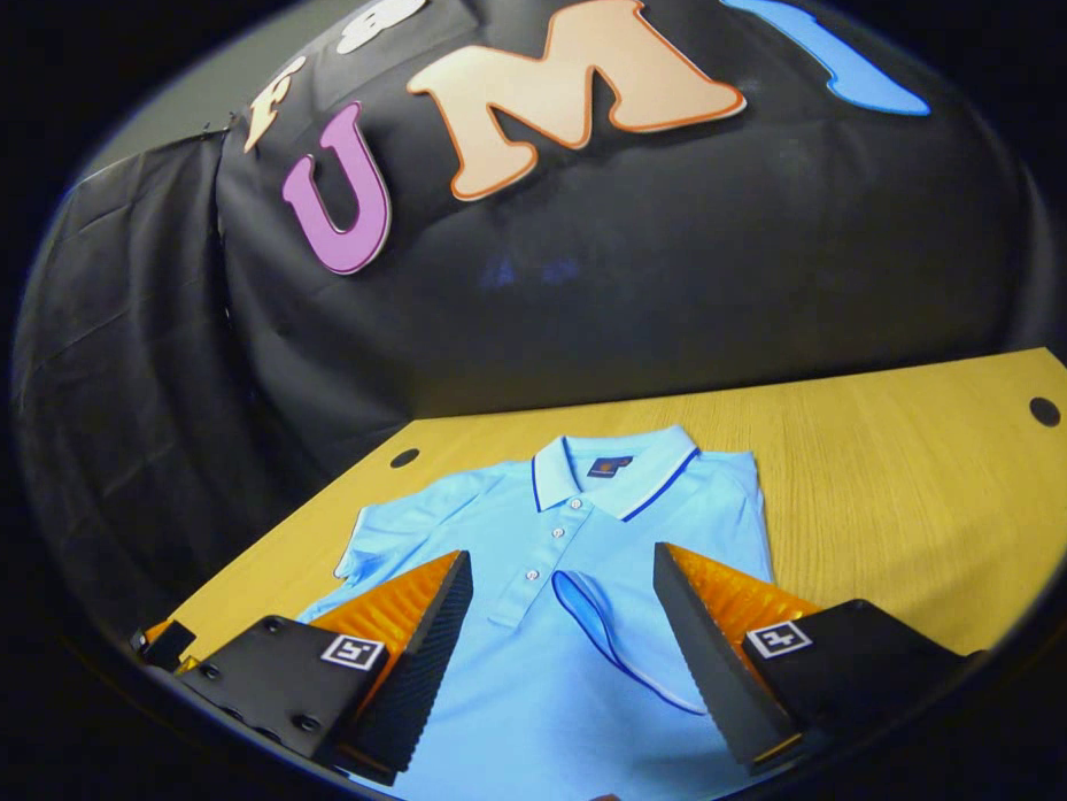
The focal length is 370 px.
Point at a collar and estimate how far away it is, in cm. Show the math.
Pixel: (658, 448)
Edges: (533, 483), (682, 469)
Span in pixels = √((682 − 533)² + (483 − 469)²) = 150 px
Actual span ≈ 14.4 cm
Distance from the camera = focal length × actual span / span in pixels = 370 × 14.4 / 150 = 35.5 cm
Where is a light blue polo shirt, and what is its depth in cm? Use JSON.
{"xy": [556, 595], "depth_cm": 21.0}
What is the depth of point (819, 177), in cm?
23.3
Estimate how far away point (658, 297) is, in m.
0.39
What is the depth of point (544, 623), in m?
0.20
